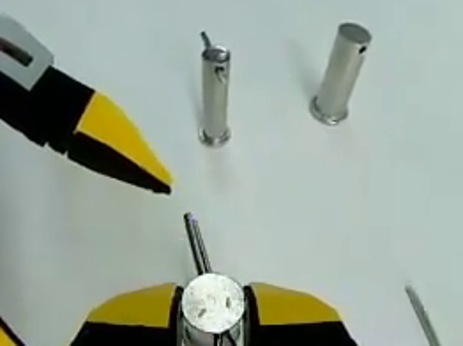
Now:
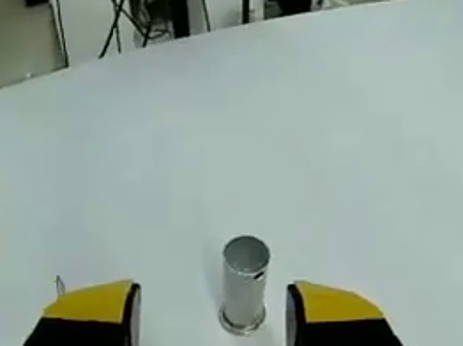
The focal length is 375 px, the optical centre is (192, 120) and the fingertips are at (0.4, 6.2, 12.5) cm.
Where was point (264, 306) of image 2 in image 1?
[347, 105]
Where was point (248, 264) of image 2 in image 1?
[357, 36]
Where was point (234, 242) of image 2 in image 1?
[344, 25]
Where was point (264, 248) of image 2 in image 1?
[367, 32]
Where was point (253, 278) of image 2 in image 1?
[358, 51]
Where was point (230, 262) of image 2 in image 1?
[343, 34]
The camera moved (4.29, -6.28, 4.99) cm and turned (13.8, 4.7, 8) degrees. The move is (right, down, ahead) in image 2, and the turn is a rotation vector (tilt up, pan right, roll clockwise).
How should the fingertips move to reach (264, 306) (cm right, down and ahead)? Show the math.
Match in image 1: (347, 105)
Lens distortion: too large to triangulate
Estimated depth ≈ 17.3 cm
Right of the camera ≈ 3.7 cm
Down from the camera ≈ 9.5 cm
From the fingertips = (right, down, depth) - fingertips = (3.7, 9.5, 17.3) - (0.4, 6.2, 12.5) = (3.3, 3.3, 4.8) cm
Would closing now pinch that exact spot? no
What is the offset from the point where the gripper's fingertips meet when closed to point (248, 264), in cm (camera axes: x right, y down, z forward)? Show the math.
Match in image 1: (357, 36)
Lens distortion: too large to triangulate
Estimated depth ≈ 14.2 cm
Right of the camera ≈ 2.3 cm
Down from the camera ≈ 5.8 cm
From the fingertips = (right, down, depth) - fingertips = (2.3, 5.8, 14.2) - (0.4, 6.2, 12.5) = (1.9, -0.4, 1.7) cm
Would closing now pinch that exact spot? no
